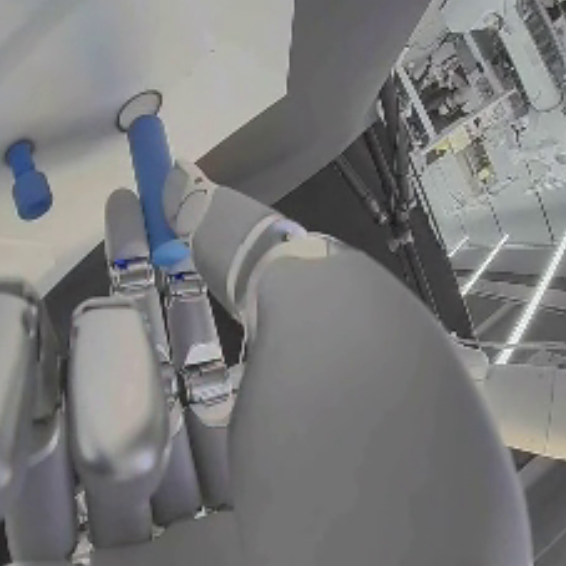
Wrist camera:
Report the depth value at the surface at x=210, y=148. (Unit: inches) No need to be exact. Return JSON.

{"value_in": 9}

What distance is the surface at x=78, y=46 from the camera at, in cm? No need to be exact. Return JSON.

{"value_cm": 8}

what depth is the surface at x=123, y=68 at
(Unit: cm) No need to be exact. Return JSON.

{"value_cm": 10}

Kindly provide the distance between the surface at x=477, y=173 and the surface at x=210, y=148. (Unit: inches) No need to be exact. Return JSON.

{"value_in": 150}

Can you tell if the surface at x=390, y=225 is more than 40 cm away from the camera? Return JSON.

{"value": true}

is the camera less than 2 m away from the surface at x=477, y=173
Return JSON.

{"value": false}

